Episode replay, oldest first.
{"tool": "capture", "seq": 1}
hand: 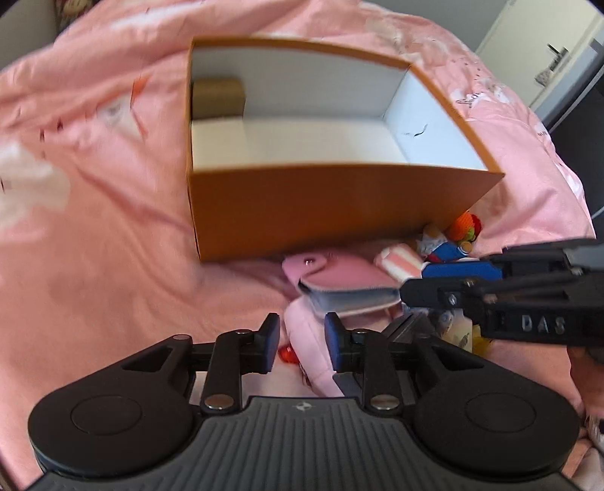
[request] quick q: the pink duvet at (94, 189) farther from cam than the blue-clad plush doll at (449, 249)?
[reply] no
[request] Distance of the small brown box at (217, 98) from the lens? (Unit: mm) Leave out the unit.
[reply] 264
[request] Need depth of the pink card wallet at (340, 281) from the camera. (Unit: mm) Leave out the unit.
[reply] 204
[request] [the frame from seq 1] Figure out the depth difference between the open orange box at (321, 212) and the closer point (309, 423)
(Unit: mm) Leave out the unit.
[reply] 156
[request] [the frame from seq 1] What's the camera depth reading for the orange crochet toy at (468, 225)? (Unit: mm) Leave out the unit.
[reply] 321
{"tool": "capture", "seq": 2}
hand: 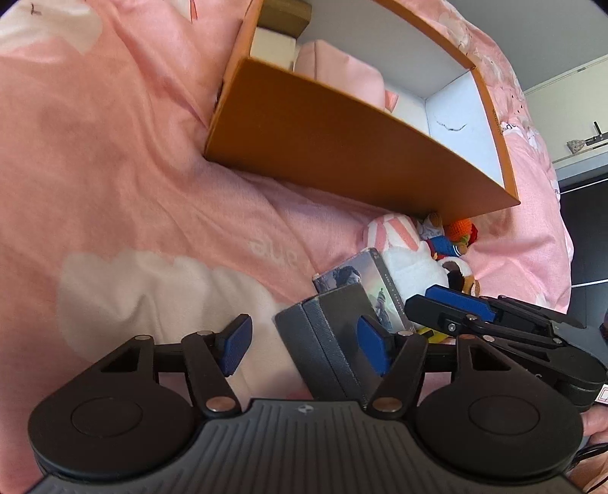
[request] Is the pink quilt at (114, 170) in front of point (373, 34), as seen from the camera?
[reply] yes
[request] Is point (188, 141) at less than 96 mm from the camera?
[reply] no
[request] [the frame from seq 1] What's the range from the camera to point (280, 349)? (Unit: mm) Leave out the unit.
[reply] 214
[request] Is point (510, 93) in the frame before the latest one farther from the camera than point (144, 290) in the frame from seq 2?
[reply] yes
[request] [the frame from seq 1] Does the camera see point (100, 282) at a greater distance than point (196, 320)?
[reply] no
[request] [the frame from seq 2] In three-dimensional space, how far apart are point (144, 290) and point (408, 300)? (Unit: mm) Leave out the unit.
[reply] 172
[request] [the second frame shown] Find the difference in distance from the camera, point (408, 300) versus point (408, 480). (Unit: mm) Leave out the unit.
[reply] 160
